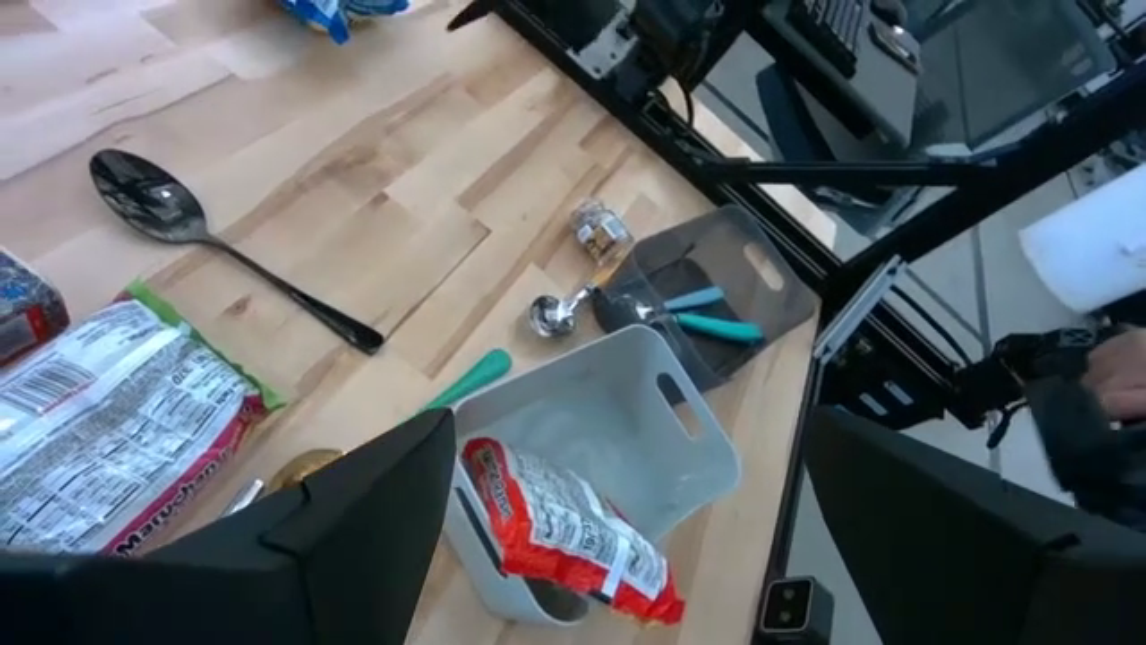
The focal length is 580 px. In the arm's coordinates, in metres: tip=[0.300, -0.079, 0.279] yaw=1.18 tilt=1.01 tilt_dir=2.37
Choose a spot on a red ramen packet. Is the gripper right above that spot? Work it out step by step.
Red ramen packet: at (570, 545)
Where the gripper would land: (334, 599)
Error right in the image: about 0.093 m
Error up in the image: about 0.021 m
Image right, in the arm's axes = (cos(yaw), sin(yaw)) = (cos(1.18), sin(1.18)) = (0.381, 0.925)
Image up, in the arm's axes = (-sin(yaw), cos(yaw)) = (-0.925, 0.381)
Move = error right * image right + error up * image up = 0.093 * (0.381, 0.925) + 0.021 * (-0.925, 0.381) = (0.016, 0.094) m
Goal = tip + move = (0.300, -0.079) + (0.016, 0.094) = (0.316, 0.015) m
Distance to move = sqrt(0.016^2 + 0.094^2) = 0.095 m
Lined up (within 0.02 m)? 0.095 >= 0.02, so no
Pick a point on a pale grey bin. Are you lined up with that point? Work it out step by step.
Pale grey bin: at (582, 412)
Where the gripper would land: (334, 599)
Error right in the image: about 0.160 m
Error up in the image: about 0.147 m
Image right, in the arm's axes = (cos(yaw), sin(yaw)) = (cos(1.18), sin(1.18)) = (0.381, 0.925)
Image up, in the arm's axes = (-sin(yaw), cos(yaw)) = (-0.925, 0.381)
Move = error right * image right + error up * image up = 0.160 * (0.381, 0.925) + 0.147 * (-0.925, 0.381) = (-0.075, 0.204) m
Goal = tip + move = (0.300, -0.079) + (-0.075, 0.204) = (0.225, 0.125) m
Distance to move = sqrt((-0.075)^2 + 0.204^2) = 0.217 m
Lined up (within 0.02 m)? 0.217 >= 0.02, so no
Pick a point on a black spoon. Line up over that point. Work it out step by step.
Black spoon: at (145, 194)
Where the gripper would land: (334, 599)
Error right in the image: about -0.161 m
Error up in the image: about 0.216 m
Image right, in the arm's axes = (cos(yaw), sin(yaw)) = (cos(1.18), sin(1.18)) = (0.381, 0.925)
Image up, in the arm's axes = (-sin(yaw), cos(yaw)) = (-0.925, 0.381)
Move = error right * image right + error up * image up = -0.161 * (0.381, 0.925) + 0.216 * (-0.925, 0.381) = (-0.261, -0.067) m
Goal = tip + move = (0.300, -0.079) + (-0.261, -0.067) = (0.039, -0.146) m
Distance to move = sqrt((-0.261)^2 + (-0.067)^2) = 0.269 m
Already lined up (within 0.02 m)? 0.269 >= 0.02, so no
